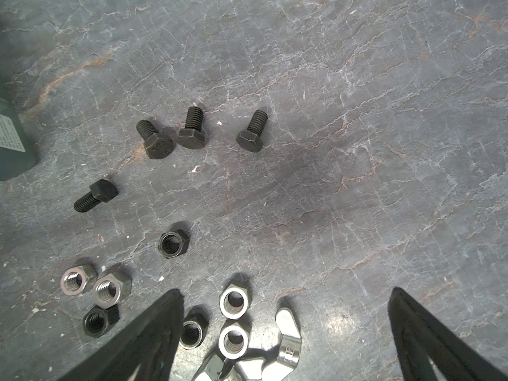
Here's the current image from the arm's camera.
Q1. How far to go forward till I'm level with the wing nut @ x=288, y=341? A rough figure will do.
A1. 4 cm

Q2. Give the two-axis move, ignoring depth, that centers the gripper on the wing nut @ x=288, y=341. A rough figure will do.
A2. 0 cm right, 9 cm down

